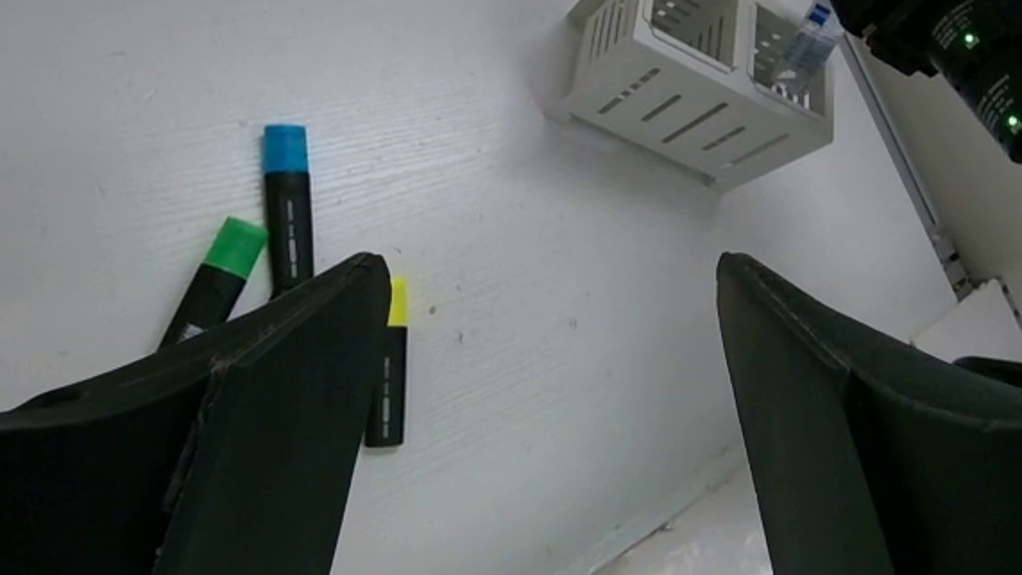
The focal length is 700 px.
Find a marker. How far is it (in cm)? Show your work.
Position in the image: (212, 294)
Endpoints: (192, 278), (235, 300)
Span in pixels = √((235 − 192)² + (300 − 278)²) = 48 px
Physical span ≈ 2.6 cm
Distance = focal length × physical span ÷ span in pixels = 700 × 2.6 ÷ 48 = 37.9 cm
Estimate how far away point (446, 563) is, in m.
0.425
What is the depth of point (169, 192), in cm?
41.3
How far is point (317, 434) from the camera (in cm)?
11.0
